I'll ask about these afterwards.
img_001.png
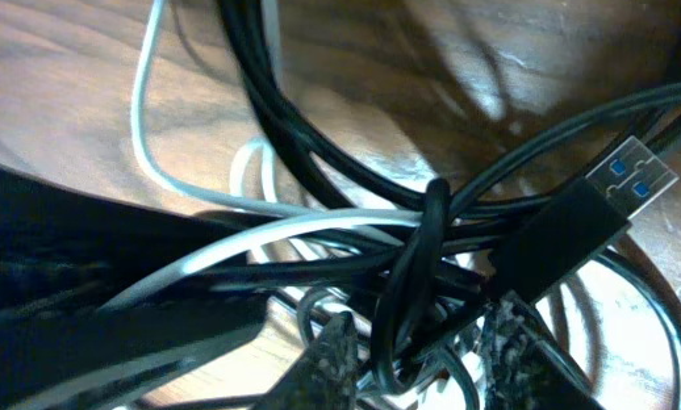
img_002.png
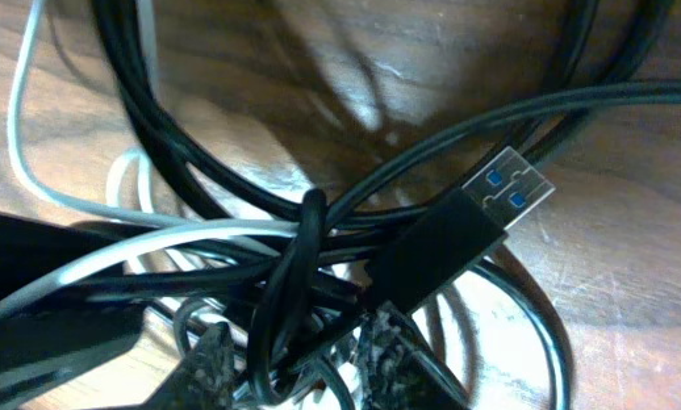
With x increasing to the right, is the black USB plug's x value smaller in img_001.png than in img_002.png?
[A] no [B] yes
[A]
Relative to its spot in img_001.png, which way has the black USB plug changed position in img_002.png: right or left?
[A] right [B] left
[B]
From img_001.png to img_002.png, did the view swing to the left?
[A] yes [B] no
[B]
